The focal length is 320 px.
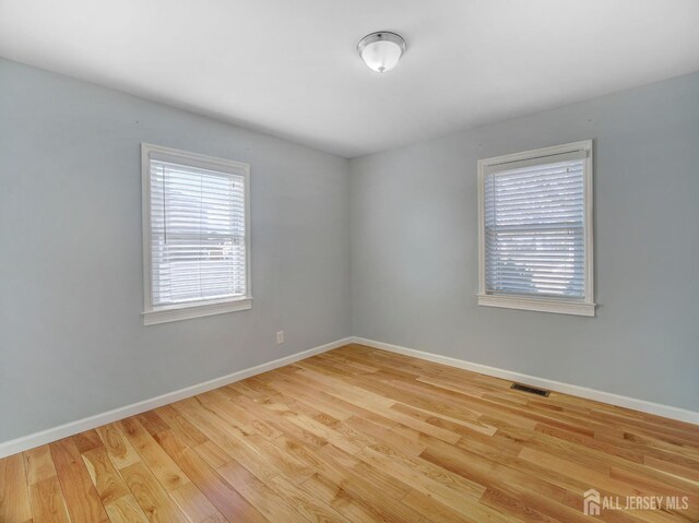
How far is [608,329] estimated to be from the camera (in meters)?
2.62

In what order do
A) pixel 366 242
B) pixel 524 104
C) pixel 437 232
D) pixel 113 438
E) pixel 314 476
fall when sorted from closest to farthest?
pixel 314 476
pixel 113 438
pixel 524 104
pixel 437 232
pixel 366 242

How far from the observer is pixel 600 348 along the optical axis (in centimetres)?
266

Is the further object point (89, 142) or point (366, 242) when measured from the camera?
point (366, 242)

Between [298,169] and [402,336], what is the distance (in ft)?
7.75

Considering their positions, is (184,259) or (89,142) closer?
(89,142)

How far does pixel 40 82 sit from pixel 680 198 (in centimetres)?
452

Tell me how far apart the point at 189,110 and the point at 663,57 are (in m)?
3.53

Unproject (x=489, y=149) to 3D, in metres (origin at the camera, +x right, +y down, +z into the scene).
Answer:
(1.40, -1.12, 3.19)

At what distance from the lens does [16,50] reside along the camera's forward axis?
196 cm

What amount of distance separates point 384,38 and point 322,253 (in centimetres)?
256

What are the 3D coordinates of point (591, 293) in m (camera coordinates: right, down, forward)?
(2.01, 0.26, 2.66)

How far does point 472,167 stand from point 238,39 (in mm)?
2412

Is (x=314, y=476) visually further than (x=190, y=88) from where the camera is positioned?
No

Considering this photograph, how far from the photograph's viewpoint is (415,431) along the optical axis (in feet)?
7.41

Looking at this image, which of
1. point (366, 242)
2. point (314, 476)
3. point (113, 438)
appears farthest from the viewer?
point (366, 242)

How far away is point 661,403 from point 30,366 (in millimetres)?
4470

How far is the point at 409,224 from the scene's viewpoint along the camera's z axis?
3840 millimetres

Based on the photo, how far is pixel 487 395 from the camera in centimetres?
279

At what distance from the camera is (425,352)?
372 centimetres

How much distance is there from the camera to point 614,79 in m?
2.36

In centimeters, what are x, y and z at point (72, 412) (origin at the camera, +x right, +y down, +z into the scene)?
(-194, 106, 225)

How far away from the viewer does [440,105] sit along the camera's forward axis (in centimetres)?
278
